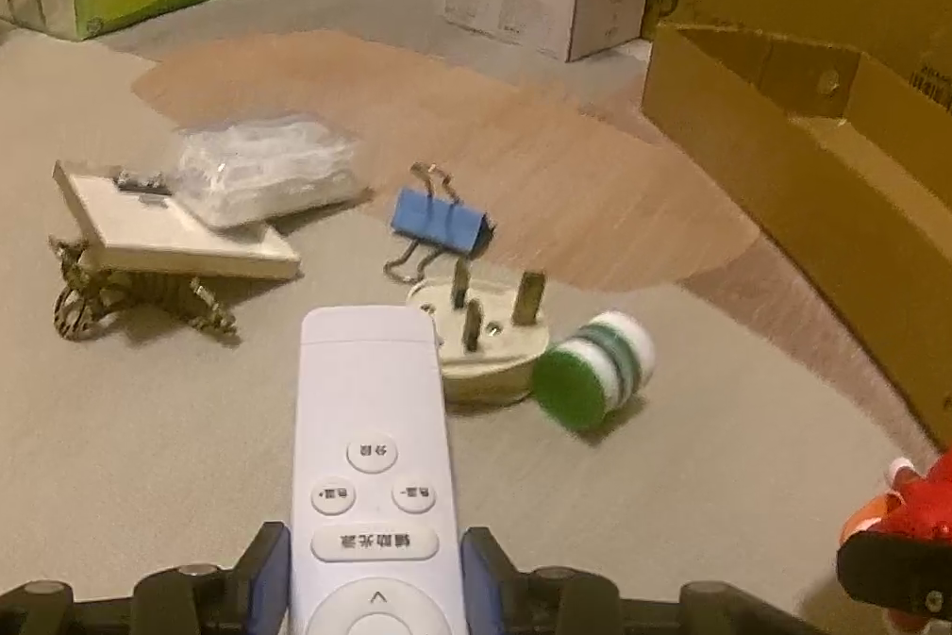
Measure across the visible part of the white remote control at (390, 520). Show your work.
Actual span ~ 3.5 cm
Edges: (292, 520), (456, 520)
Span in the image = 456 - 292 = 164 px
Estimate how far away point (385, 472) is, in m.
0.157
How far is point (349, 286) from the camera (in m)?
0.288
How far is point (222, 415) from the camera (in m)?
0.238
